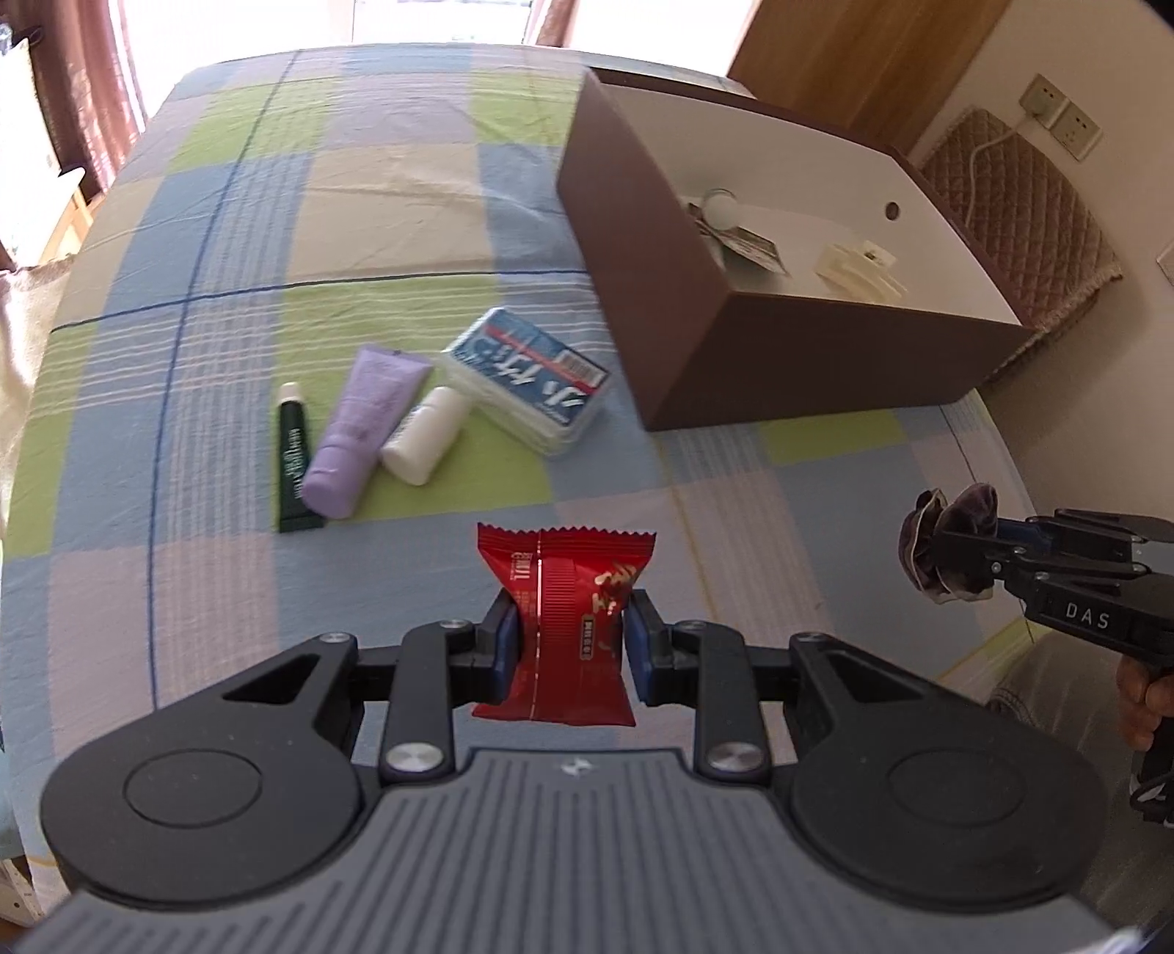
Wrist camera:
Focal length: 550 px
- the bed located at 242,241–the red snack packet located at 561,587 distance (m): 0.358
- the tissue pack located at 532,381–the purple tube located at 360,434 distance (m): 0.092
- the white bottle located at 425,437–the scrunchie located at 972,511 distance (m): 0.270
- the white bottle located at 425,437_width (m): 0.028
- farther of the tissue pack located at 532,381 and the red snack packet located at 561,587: tissue pack
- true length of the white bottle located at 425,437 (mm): 54
